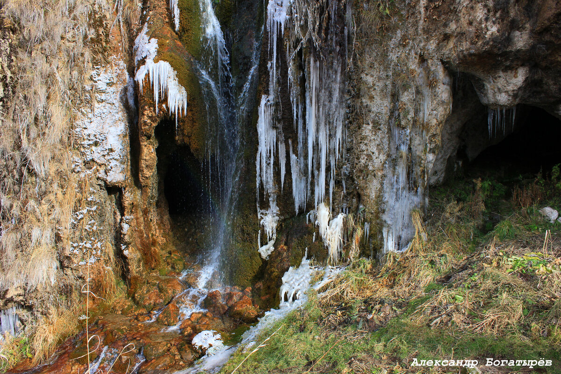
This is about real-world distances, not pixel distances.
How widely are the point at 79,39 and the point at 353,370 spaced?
6008mm

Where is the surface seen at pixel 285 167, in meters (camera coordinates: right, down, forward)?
(0.08, -0.33, 5.43)

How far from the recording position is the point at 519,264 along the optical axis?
376 cm

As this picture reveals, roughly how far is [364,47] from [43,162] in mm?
4953

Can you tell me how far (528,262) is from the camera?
12.2 feet

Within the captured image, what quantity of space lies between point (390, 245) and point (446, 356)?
1952 millimetres

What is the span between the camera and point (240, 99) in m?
6.12

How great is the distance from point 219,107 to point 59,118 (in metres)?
2.54

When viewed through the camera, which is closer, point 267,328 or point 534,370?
point 534,370

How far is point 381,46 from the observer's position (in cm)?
452

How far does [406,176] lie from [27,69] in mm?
5702

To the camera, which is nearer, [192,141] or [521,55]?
[521,55]

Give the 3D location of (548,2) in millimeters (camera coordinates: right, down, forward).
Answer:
(2938, -2025, 3611)

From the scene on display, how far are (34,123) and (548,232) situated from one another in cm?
706

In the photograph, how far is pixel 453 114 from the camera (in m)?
5.12

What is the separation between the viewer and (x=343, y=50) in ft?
15.6

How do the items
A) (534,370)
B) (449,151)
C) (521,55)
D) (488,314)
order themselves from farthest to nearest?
1. (449,151)
2. (521,55)
3. (488,314)
4. (534,370)

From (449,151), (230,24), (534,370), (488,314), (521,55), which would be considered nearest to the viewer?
(534,370)

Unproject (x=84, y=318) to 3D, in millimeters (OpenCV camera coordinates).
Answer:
(-2992, 2013, 5031)

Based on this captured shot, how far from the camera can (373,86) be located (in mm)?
4668

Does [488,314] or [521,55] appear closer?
[488,314]

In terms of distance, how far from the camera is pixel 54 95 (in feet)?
16.4

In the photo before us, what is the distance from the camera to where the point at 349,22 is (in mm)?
4637
